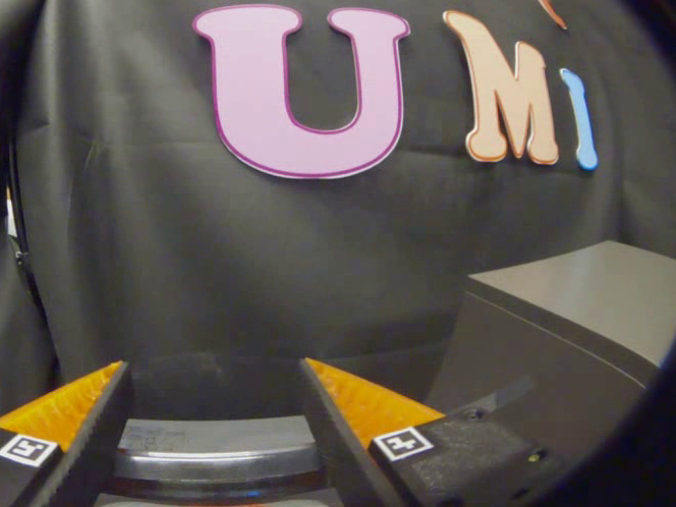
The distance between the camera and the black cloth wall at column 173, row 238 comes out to 0.398 m.
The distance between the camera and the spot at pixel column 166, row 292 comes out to 0.409 m.
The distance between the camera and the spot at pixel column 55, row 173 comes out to 0.257 m.
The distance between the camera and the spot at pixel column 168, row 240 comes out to 0.396 m.
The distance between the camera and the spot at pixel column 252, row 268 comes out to 0.449 m.
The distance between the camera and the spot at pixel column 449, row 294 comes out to 0.570 m.
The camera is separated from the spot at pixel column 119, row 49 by 0.291 m.
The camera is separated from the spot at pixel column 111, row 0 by 0.251 m.
